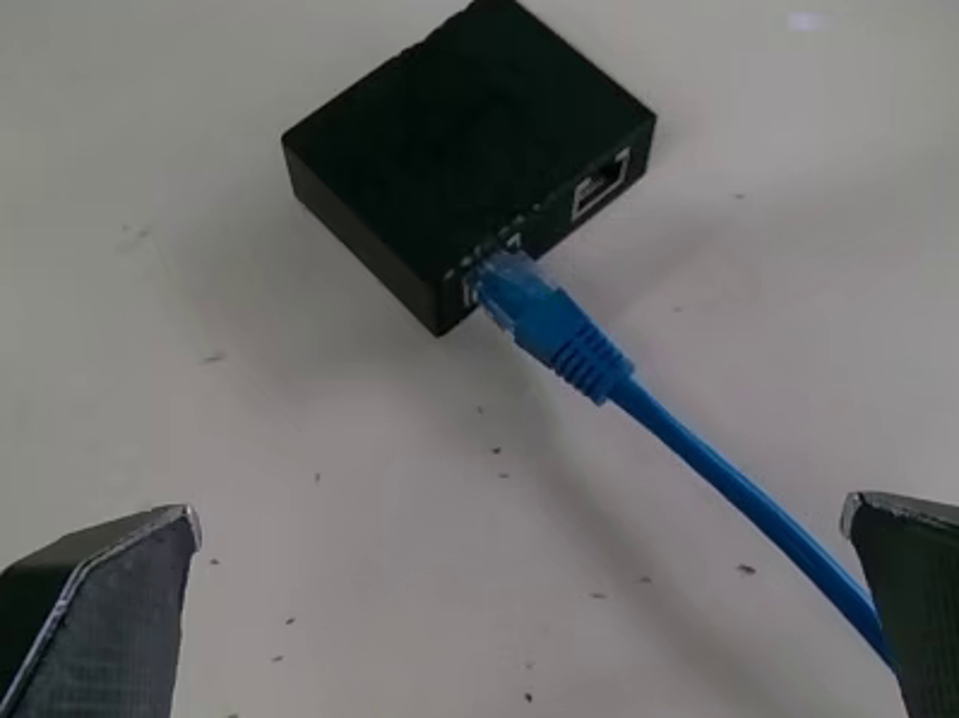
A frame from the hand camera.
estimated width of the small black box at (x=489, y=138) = 6 cm.
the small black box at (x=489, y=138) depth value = 18 cm.
